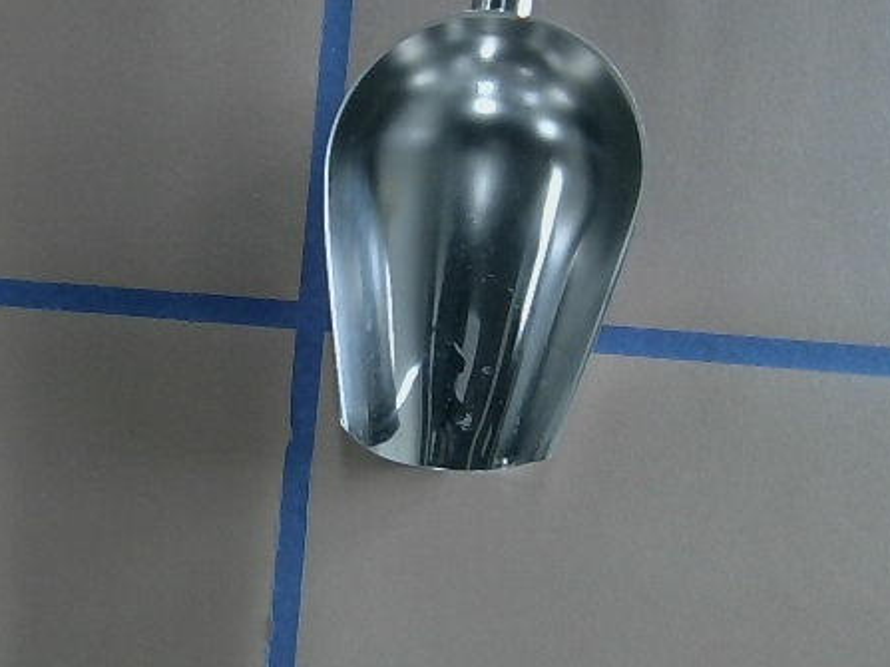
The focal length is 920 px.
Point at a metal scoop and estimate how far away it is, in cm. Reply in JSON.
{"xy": [482, 255], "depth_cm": 29.1}
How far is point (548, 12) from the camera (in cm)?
32.3
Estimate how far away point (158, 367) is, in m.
0.330
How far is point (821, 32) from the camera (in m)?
0.317
